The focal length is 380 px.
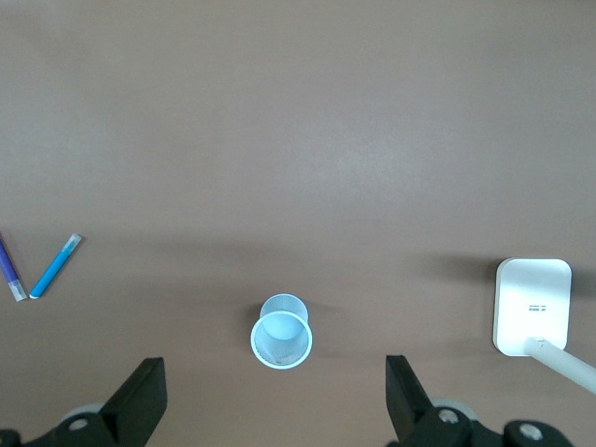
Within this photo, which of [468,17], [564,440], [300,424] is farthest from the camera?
[300,424]

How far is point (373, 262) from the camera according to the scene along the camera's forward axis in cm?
63.2

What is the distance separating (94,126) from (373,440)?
0.724m

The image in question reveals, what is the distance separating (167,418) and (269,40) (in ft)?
2.204

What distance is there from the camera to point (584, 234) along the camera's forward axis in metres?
0.624

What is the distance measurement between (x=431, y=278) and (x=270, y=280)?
0.273 meters

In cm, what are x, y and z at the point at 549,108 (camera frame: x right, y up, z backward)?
(41.3, 18.8, -60.8)

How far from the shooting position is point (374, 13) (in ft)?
1.962

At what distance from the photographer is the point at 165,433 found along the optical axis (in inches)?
26.07

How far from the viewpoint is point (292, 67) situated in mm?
607

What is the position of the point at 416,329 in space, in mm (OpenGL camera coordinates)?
(204, -183, -641)

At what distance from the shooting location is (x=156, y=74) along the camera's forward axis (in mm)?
610

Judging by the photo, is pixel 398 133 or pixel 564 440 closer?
pixel 564 440

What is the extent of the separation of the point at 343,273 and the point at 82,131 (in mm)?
494

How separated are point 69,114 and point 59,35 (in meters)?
0.126

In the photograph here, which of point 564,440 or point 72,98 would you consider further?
point 72,98

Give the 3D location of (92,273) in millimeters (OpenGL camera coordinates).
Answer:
(-351, -86, -639)

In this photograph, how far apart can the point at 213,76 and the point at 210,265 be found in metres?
0.311

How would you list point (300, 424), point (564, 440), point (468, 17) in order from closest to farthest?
point (564, 440) → point (468, 17) → point (300, 424)

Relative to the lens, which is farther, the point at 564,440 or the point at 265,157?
the point at 265,157

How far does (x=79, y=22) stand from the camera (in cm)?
60.5

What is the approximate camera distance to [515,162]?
0.616 meters

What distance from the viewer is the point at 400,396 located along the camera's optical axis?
124 mm
